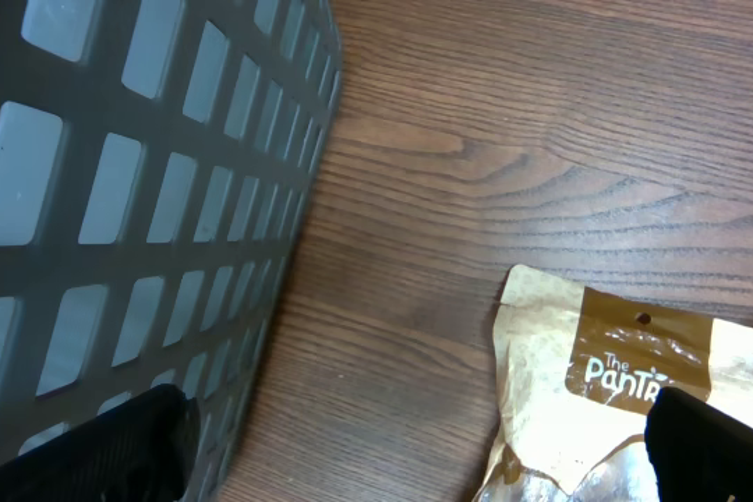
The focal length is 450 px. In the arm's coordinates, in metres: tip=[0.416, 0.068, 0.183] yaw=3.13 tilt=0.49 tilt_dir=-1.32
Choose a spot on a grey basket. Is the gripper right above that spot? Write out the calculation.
Grey basket: pixel (147, 106)
Going straight down, the gripper lands at: (448, 312)
Error right in the picture: about -0.066 m
Error up in the picture: about 0.070 m
Picture right, in the arm's axes = (cos(yaw), sin(yaw)) = (cos(3.13), sin(3.13)) = (-1.000, 0.012)
Picture up, in the arm's axes = (-sin(yaw), cos(yaw)) = (-0.012, -1.000)
Move = error right * picture right + error up * picture up = -0.066 * (-1.000, 0.012) + 0.070 * (-0.012, -1.000) = (0.065, -0.071) m
New position = tip + move = (0.416, 0.068) + (0.065, -0.071) = (0.481, -0.003) m
Distance to move = sqrt(0.065^2 + (-0.071)^2) = 0.096 m
Lined up (within 0.02 m)? 0.096 >= 0.02, so no
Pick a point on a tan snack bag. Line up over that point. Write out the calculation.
Tan snack bag: pixel (593, 347)
Going straight down, the gripper lands at: (448, 312)
Error right in the picture: about 0.078 m
Error up in the picture: about -0.014 m
Picture right, in the arm's axes = (cos(yaw), sin(yaw)) = (cos(3.13), sin(3.13)) = (-1.000, 0.012)
Picture up, in the arm's axes = (-sin(yaw), cos(yaw)) = (-0.012, -1.000)
Move = error right * picture right + error up * picture up = 0.078 * (-1.000, 0.012) + (-0.014) * (-0.012, -1.000) = (-0.078, 0.015) m
New position = tip + move = (0.416, 0.068) + (-0.078, 0.015) = (0.338, 0.083) m
Distance to move = sqrt((-0.078)^2 + 0.015^2) = 0.079 m
Lined up to begin with (within 0.02 m)? 0.079 >= 0.02, so no
